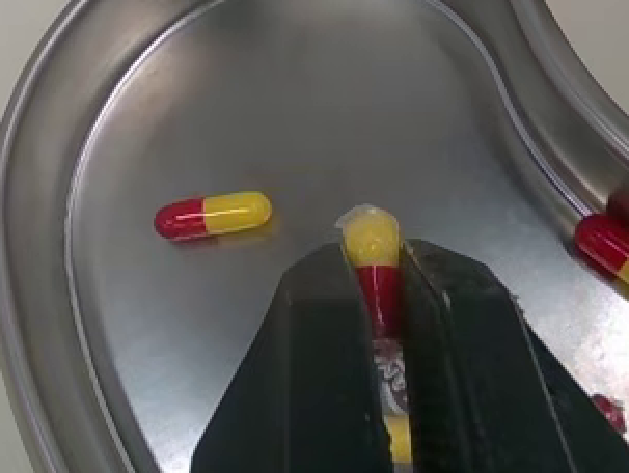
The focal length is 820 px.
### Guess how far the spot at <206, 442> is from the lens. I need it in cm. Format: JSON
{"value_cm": 6.9}

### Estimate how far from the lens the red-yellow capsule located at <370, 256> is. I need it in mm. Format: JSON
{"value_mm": 109}

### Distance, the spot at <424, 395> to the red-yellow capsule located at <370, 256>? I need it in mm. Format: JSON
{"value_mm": 29}

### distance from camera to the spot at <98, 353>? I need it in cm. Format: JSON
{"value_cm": 15.8}

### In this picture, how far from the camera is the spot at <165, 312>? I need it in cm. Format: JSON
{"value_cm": 15.9}

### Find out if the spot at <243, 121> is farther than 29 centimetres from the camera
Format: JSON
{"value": false}

